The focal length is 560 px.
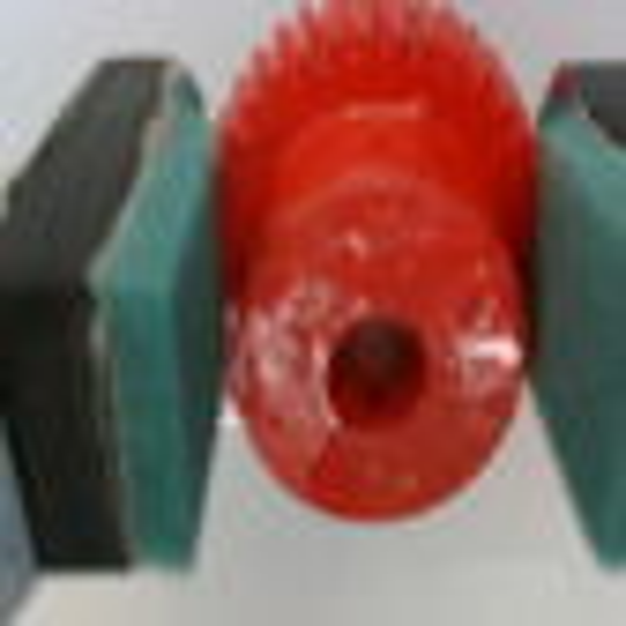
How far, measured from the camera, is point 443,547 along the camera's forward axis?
41.5 cm

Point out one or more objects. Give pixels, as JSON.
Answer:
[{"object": "red gear", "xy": [368, 272]}]
